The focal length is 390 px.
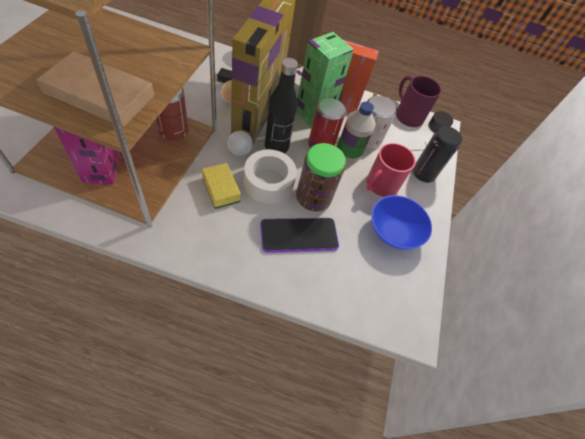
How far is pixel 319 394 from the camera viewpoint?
1419 millimetres

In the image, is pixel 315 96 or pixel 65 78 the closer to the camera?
pixel 65 78

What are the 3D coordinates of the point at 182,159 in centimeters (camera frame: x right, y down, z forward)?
(-24.4, -13.2, 86.3)

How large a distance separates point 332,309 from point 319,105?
43.5 centimetres

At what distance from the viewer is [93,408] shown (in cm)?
129.7

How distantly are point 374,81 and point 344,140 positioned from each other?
1.717m

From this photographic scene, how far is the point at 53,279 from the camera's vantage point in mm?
1503

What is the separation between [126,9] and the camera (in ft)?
8.060

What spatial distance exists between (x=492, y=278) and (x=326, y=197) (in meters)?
0.525

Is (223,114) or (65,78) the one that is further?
(223,114)

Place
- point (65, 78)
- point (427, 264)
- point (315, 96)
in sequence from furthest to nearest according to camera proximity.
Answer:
1. point (315, 96)
2. point (427, 264)
3. point (65, 78)

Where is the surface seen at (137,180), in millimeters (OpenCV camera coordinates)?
(-259, -65, 648)

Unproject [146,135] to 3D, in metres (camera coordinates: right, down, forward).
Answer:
(-0.332, -0.190, 0.884)

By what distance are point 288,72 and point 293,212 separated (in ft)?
0.930

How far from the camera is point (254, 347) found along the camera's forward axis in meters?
1.474

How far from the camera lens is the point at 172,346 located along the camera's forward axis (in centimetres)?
143.5

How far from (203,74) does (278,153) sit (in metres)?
0.360

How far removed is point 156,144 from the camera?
875 millimetres

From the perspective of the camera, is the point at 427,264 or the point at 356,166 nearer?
the point at 427,264

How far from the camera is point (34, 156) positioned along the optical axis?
0.813 metres

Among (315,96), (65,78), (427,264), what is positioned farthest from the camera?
(315,96)

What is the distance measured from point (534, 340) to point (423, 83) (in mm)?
656

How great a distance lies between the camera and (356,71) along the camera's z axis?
3.054 feet
